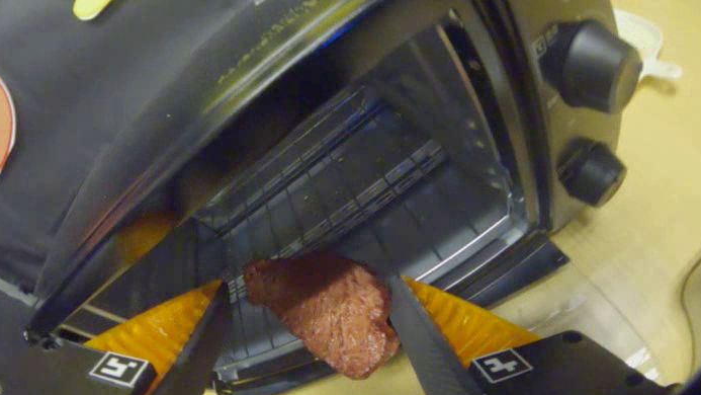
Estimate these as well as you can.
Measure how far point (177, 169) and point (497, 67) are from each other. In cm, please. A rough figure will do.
10

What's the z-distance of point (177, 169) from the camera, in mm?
72

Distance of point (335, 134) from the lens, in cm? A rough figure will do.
31

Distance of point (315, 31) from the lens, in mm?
66

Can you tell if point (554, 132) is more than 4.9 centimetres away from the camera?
Yes.

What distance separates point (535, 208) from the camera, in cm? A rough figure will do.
16

